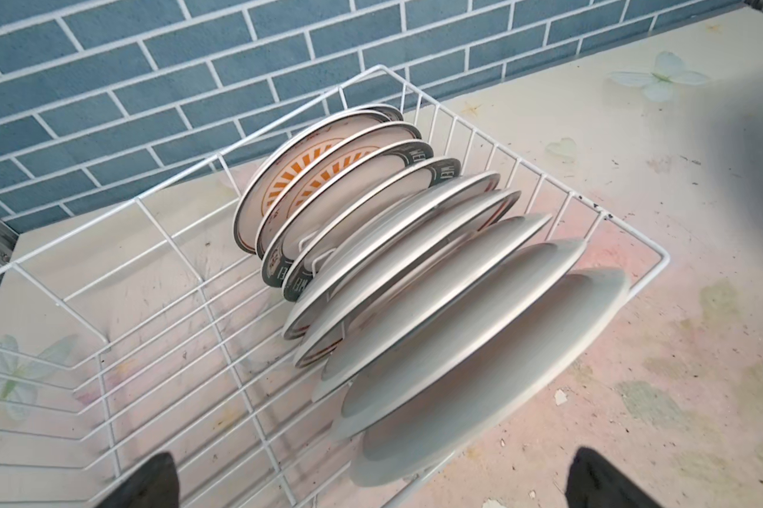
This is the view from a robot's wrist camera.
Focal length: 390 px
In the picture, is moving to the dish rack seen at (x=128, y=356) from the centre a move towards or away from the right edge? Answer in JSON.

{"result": "away from"}

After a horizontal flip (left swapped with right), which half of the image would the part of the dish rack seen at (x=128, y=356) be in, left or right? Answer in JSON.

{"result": "right"}

